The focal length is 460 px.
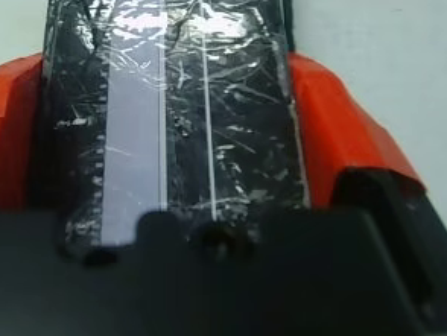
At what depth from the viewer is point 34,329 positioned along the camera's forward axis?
4.9 cm

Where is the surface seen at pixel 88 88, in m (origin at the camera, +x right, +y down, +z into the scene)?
(-0.032, -0.019, 0.106)

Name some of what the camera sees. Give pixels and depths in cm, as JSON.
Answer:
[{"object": "lid", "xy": [164, 70], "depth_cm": 10.7}]

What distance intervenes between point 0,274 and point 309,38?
0.131 m

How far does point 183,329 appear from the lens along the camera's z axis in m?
0.050

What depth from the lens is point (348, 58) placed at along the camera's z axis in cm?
15.6

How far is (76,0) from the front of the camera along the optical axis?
0.116 metres

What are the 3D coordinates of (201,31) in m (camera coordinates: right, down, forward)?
(-0.005, -0.034, 0.110)

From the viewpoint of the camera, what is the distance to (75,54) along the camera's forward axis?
0.110 meters

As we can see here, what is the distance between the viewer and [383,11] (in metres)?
0.170

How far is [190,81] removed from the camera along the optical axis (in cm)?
10.5

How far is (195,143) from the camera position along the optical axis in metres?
0.100

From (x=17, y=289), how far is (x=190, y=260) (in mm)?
20

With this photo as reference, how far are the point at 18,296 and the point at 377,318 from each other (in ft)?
0.128

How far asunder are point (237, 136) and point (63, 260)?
5.4cm
